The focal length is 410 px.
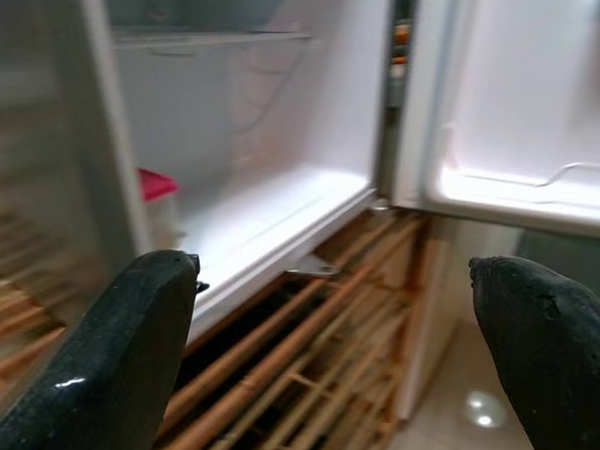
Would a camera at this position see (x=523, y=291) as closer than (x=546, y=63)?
Yes

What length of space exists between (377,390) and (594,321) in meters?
0.77

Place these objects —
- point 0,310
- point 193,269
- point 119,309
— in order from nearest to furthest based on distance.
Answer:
point 119,309
point 193,269
point 0,310

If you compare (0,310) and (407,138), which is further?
(407,138)

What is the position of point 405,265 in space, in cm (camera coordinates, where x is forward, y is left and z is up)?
(68.3, -18.0, -6.8)

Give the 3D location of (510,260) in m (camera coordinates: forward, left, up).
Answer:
(0.088, -0.047, -0.008)

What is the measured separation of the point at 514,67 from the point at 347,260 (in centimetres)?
28.1

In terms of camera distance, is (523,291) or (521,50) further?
(521,50)

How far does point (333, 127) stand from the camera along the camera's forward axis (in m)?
0.53

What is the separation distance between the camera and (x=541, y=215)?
441 millimetres

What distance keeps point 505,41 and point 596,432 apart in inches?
18.08

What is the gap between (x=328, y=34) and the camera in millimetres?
491

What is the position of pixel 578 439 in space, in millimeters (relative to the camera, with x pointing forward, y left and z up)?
(65, -45, -35)

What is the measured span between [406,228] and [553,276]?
523 millimetres

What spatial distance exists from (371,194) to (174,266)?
475 millimetres

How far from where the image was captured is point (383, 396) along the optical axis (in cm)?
78.5

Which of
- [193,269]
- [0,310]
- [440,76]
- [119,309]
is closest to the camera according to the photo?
[119,309]

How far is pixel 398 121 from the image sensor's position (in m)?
0.49

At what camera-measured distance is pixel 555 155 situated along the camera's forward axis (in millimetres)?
448

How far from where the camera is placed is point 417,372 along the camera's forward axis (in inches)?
33.94

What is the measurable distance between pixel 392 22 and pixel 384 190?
0.21 m

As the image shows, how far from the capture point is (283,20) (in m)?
0.51

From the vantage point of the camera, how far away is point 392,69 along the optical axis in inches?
18.95
